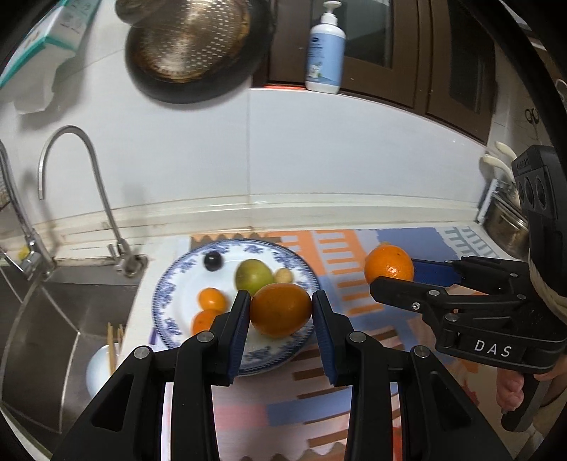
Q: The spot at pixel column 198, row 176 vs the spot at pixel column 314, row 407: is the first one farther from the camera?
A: Yes.
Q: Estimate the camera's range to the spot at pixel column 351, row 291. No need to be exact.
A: 11 inches.
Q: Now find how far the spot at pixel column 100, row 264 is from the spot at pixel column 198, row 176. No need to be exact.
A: 10 inches.
